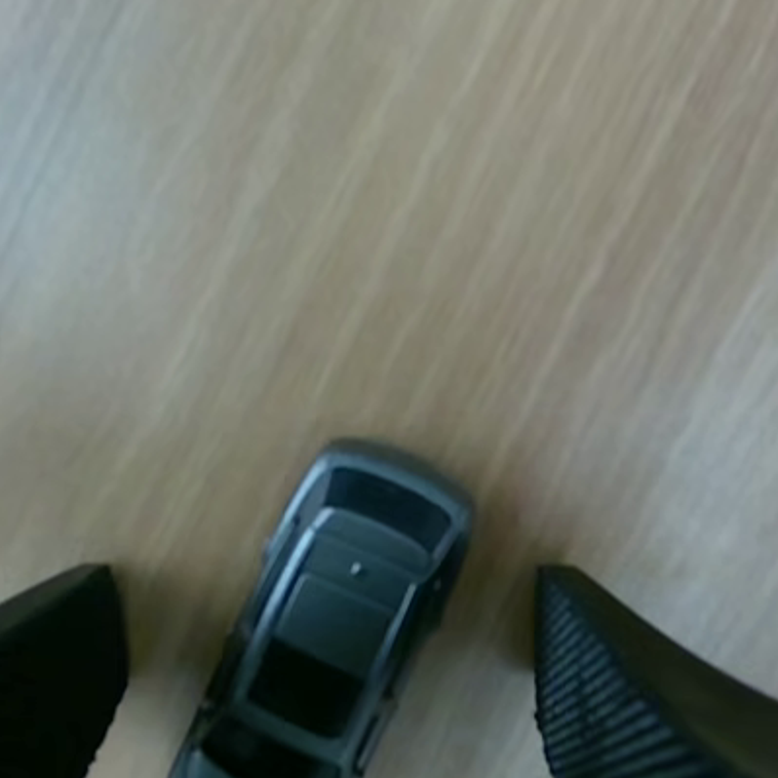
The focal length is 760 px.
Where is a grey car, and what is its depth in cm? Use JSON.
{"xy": [363, 554], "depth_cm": 11.0}
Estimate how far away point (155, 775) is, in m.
0.134
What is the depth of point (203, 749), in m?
0.115
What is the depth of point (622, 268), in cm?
12.3
